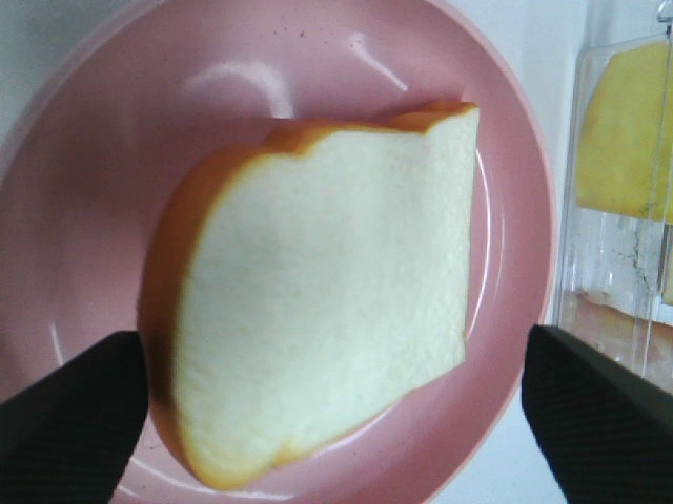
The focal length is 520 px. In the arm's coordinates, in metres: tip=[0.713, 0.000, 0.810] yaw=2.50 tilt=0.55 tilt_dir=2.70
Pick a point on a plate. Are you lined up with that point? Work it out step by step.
Plate: at (176, 79)
Where the gripper would land: (229, 277)
Offset right in the image ≈ -0.013 m
Offset up in the image ≈ 0.064 m
Image right, in the arm's axes = (cos(yaw), sin(yaw)) = (cos(2.50), sin(2.50)) = (-0.801, 0.598)
Image up, in the arm's axes = (-sin(yaw), cos(yaw)) = (-0.598, -0.801)
Move = offset right × image right + offset up × image up = -0.013 × (-0.801, 0.598) + 0.064 × (-0.598, -0.801) = (-0.028, -0.059) m
Goal = tip + move = (0.713, 0.000) + (-0.028, -0.059) = (0.685, -0.059) m
Distance to move = √((-0.028)² + (-0.059)²) = 0.065 m
Lined up (within 0.02 m)? 0.065 ≥ 0.02, so no
